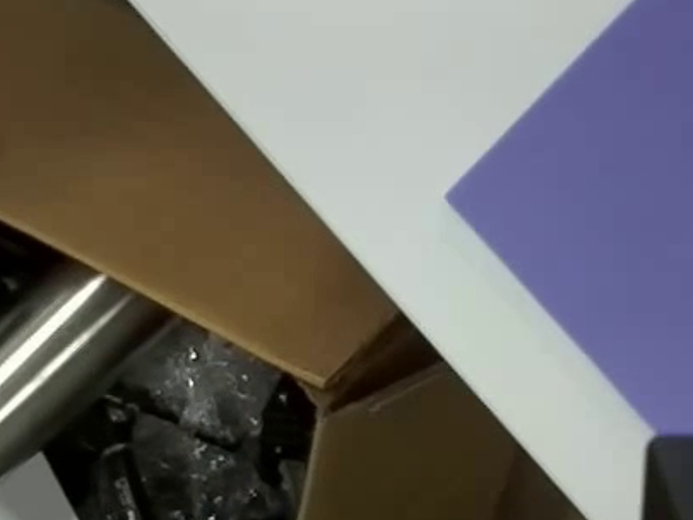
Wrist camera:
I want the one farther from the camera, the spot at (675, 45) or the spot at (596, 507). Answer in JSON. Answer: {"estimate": "spot at (596, 507)"}
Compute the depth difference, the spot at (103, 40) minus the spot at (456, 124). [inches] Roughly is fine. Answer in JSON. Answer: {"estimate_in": 27}
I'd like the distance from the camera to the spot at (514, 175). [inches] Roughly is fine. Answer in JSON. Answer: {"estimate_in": 15}
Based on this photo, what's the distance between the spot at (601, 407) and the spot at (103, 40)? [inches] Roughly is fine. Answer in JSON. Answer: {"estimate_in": 30}
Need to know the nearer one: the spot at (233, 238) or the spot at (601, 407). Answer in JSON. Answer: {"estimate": "spot at (601, 407)"}
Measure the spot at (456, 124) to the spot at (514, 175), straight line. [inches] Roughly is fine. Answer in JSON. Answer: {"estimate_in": 1}
